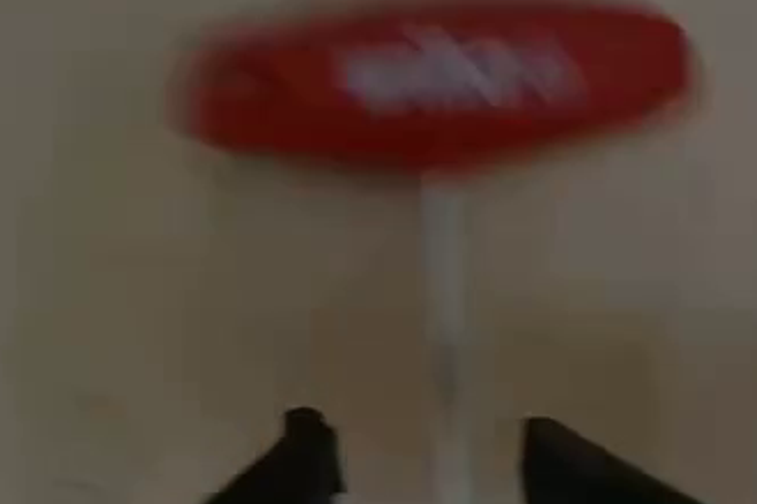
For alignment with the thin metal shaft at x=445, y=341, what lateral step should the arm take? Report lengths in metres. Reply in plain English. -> The off-center distance of the thin metal shaft at x=445, y=341 from the gripper centerline is 0.007 m to the right.
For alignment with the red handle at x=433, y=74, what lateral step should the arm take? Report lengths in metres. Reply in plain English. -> The off-center distance of the red handle at x=433, y=74 from the gripper centerline is 0.003 m to the right.
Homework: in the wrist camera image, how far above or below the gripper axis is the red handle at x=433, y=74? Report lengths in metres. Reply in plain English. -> On the wrist cam picture, the red handle at x=433, y=74 is away from where the fingers aim, vertically, by 0.052 m up.
